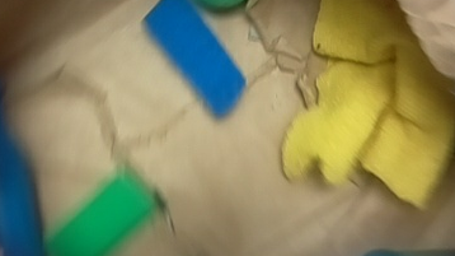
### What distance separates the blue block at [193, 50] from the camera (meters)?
0.225 meters

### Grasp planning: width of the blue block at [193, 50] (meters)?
0.027 meters

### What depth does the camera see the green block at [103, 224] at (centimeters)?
22.3 centimeters

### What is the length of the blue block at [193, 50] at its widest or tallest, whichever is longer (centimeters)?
6.8 centimeters

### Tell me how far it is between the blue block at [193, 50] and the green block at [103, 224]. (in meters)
0.105 meters

